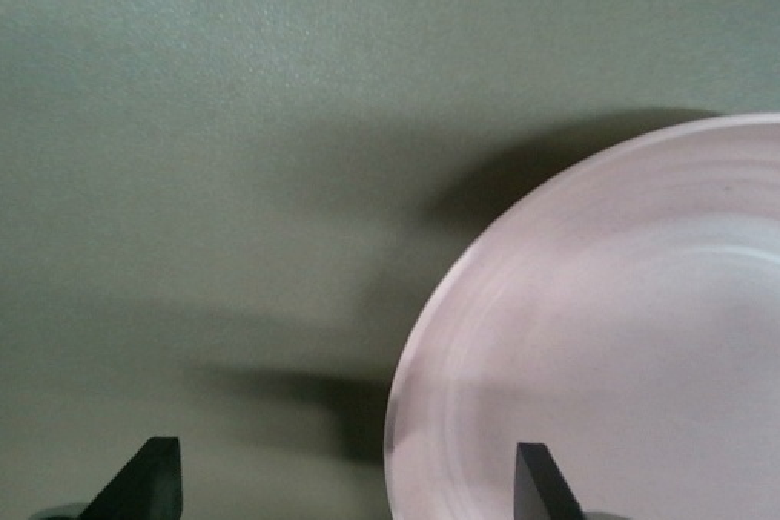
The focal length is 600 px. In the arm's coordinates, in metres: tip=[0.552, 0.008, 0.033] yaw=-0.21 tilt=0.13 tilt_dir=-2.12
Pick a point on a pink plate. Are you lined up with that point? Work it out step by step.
Pink plate: at (657, 368)
Going straight down, the gripper lands at: (360, 407)
Offset right in the picture ≈ 0.097 m
Offset up in the picture ≈ 0.016 m
Picture right, in the arm's axes = (cos(yaw), sin(yaw)) = (cos(-0.21), sin(-0.21)) = (0.978, -0.208)
Picture up, in the arm's axes = (-sin(yaw), cos(yaw)) = (0.208, 0.978)
Move = offset right * picture right + offset up * picture up = 0.097 * (0.978, -0.208) + 0.016 * (0.208, 0.978) = (0.098, -0.005) m
Target = tip + move = (0.552, 0.008) + (0.098, -0.005) = (0.650, 0.003) m
Distance to move = sqrt(0.098^2 + (-0.005)^2) = 0.098 m
Lined up (within 0.02 m)? 0.098 >= 0.02, so no
